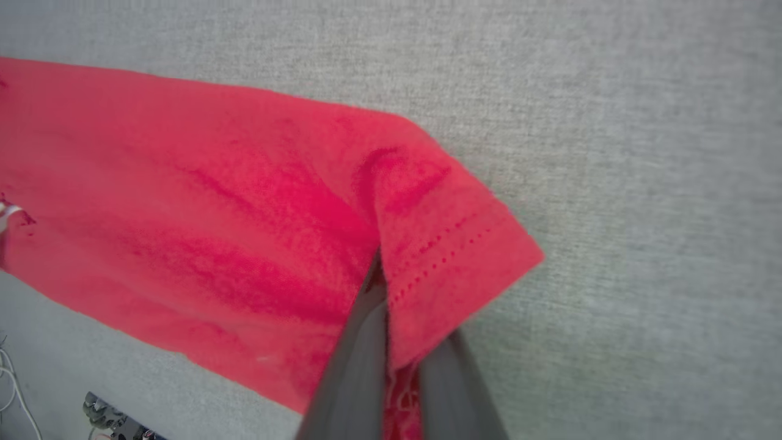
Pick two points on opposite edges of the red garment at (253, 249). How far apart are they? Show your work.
Real size ≈ 13.4 cm
Endpoints: (229, 377), (283, 95)
Size in the image = √((283 - 229)² + (377 - 95)²) = 287 px
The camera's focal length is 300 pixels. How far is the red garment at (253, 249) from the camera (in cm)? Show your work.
Depth = focal length × real size / size in the image = 300 × 13.4 / 287 = 14.0 cm
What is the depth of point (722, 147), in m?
0.085
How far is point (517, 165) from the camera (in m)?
0.101
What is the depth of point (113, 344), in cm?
18.1
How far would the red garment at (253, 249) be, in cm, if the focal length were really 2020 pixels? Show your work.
Depth = focal length × real size / size in the image = 2020 × 13.4 / 287 = 94.3 cm
